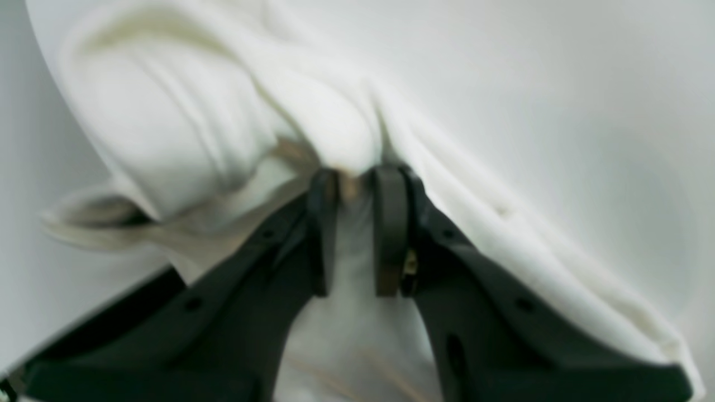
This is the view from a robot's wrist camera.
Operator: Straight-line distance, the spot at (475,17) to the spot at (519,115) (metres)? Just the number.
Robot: 0.040
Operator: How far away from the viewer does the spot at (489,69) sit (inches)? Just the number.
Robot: 4.5
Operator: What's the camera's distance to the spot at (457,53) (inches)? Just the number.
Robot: 4.6
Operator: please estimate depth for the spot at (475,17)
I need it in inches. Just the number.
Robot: 4.3
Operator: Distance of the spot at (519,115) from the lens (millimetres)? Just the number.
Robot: 116
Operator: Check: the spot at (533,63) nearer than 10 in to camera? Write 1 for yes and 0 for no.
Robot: 1
